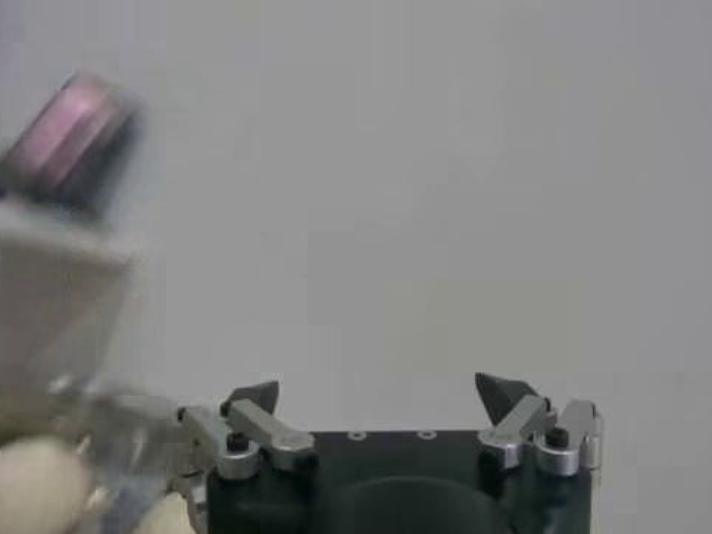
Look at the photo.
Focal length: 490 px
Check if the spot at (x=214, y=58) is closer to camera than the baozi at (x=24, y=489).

nope

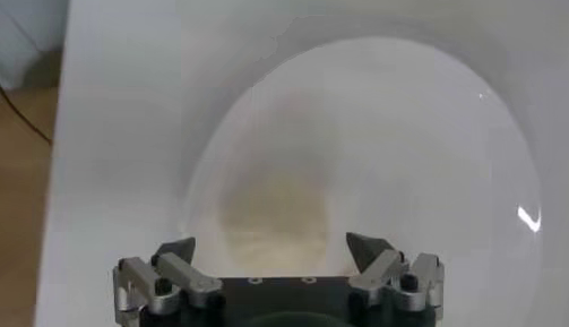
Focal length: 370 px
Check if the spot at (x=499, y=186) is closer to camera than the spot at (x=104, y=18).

nope

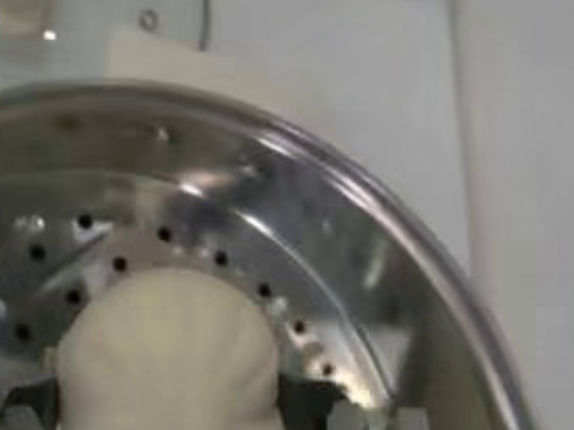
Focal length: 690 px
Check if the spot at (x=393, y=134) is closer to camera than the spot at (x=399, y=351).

nope

